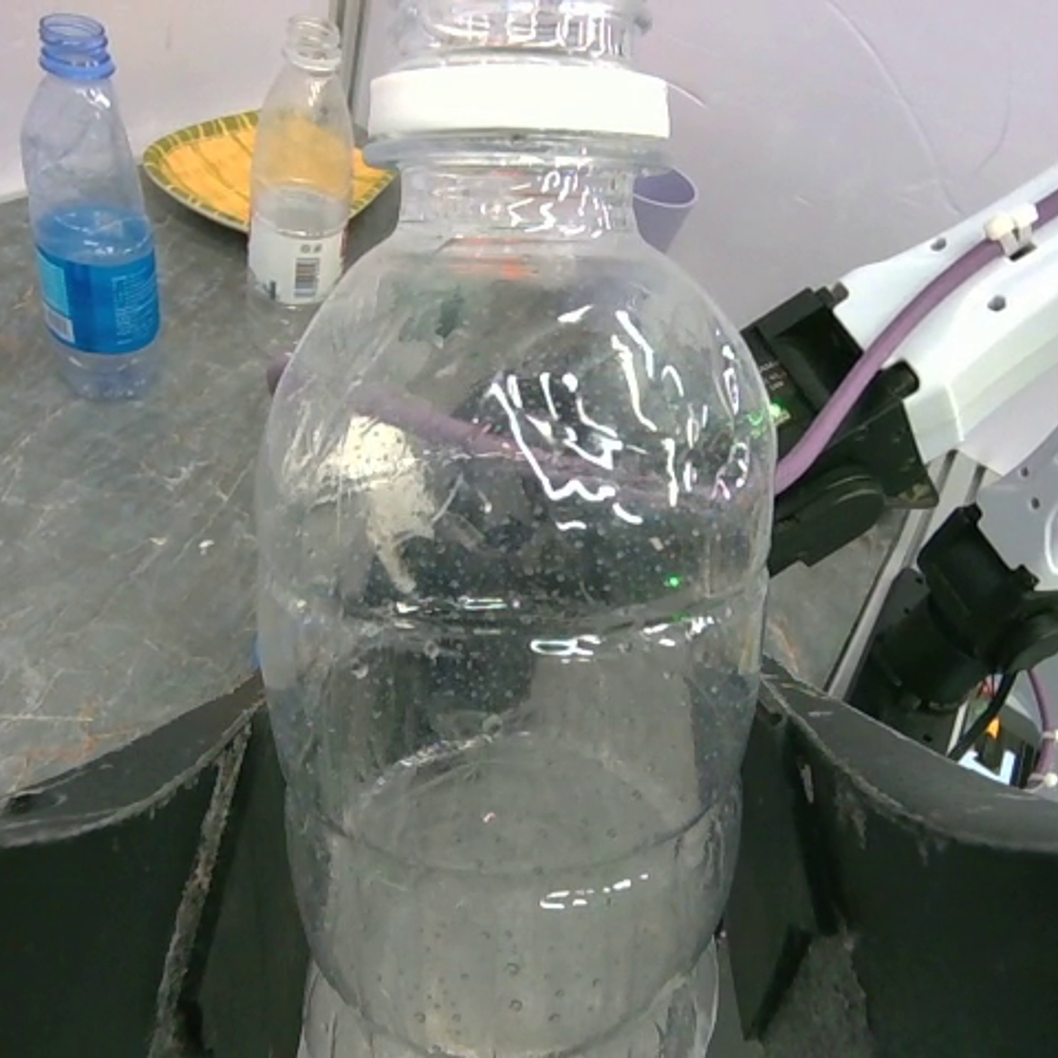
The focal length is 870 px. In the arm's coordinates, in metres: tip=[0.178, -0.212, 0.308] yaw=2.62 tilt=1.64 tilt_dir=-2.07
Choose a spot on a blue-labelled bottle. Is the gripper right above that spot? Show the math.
Blue-labelled bottle: at (87, 221)
Where the gripper would land: (347, 1051)
Gap right in the image: about -0.206 m
Gap up in the image: about 0.347 m
Image right, in the arm's axes = (cos(yaw), sin(yaw)) = (cos(2.62), sin(2.62)) = (-0.867, 0.498)
Image up, in the arm's axes = (-sin(yaw), cos(yaw)) = (-0.498, -0.867)
Move = gap right * image right + gap up * image up = -0.206 * (-0.867, 0.498) + 0.347 * (-0.498, -0.867) = (0.006, -0.403) m
Target = tip + move = (0.178, -0.212) + (0.006, -0.403) = (0.184, -0.615) m
Length of the move = sqrt(0.006^2 + (-0.403)^2) = 0.403 m
Lined up (within 0.02 m)? 0.403 >= 0.02, so no
